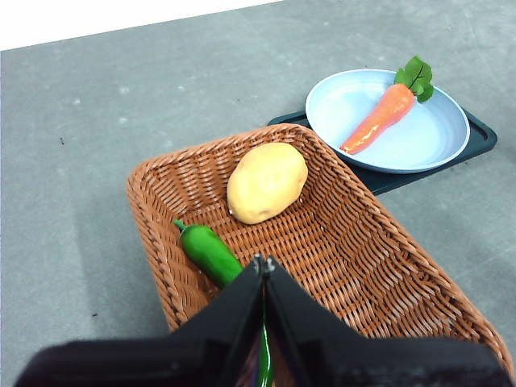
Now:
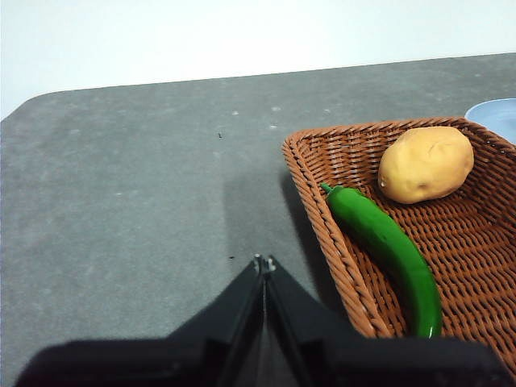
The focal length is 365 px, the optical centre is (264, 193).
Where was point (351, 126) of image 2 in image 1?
[199, 148]
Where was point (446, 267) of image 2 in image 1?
hidden
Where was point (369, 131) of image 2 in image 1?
[216, 150]
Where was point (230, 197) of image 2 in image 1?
[85, 234]
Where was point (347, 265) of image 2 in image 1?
hidden
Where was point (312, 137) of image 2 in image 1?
[159, 167]
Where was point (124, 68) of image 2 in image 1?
out of view
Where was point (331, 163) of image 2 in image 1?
[184, 186]
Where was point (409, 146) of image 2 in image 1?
[249, 177]
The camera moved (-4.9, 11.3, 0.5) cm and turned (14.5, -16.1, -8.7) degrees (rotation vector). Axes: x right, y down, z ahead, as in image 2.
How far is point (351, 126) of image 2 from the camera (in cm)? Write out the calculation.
Match in image 1: (199, 148)
Lens distortion: small
With the camera's turn undone = (199, 148) rotated by (-14.5, 16.1, 8.7) degrees = (303, 240)
Parallax in y = 240 - 126 = 114 px
Pixels from centre = 240 - 193 = 47 px
Depth = (focal length · move down - pixels from centre · move ahead) / parallax = (365 · 11.3 - 47 · 0.5) / 114 = (4124.5 - 23.5) / 114 = 4101 / 114 = 36.0 cm
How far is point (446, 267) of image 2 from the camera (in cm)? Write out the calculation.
Match in image 1: hidden, so can't triangulate
Depth ≈ 27.0 cm
